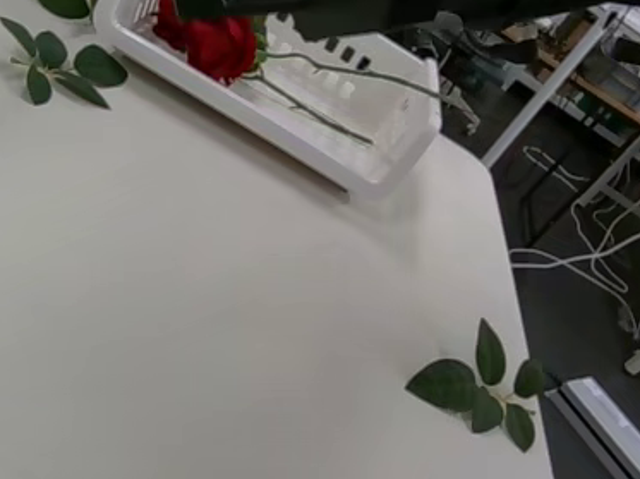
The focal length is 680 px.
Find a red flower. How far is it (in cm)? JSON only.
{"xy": [223, 50], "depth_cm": 75.9}
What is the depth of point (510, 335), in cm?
69.3
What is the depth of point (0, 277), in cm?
42.3
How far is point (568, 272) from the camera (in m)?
3.26
